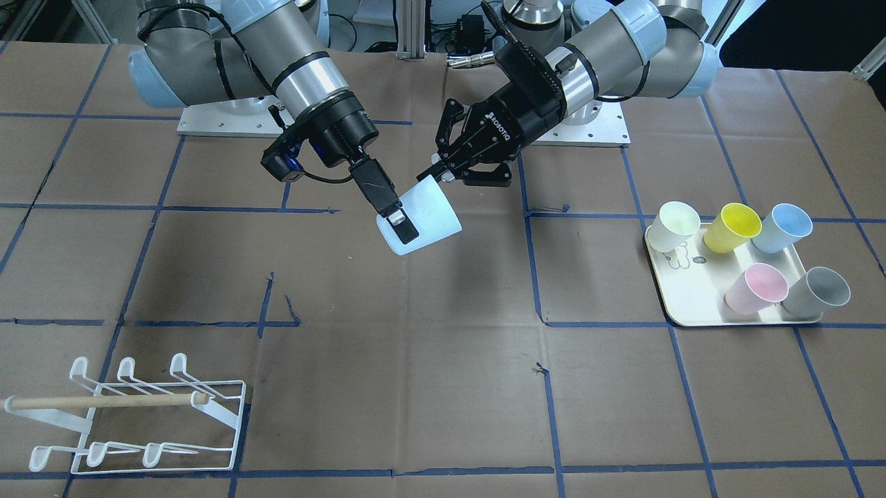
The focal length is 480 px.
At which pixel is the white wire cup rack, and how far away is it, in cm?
(185, 423), 75.2 cm
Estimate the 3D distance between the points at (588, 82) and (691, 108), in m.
0.758
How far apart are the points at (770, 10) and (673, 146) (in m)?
1.692
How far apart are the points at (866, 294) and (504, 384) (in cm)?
73.9
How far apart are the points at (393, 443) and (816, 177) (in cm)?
107.3
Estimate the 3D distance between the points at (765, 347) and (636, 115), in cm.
58.1
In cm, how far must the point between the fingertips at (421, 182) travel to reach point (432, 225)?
6.3
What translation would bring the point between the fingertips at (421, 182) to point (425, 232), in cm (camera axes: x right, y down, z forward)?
0.6, 6.1, -2.8
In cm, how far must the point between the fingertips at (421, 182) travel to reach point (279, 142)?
16.8
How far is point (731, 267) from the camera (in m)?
0.942
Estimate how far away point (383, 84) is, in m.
1.152
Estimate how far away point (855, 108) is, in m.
1.197
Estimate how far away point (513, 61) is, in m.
0.504
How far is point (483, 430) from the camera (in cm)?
77.0
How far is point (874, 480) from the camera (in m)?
0.765
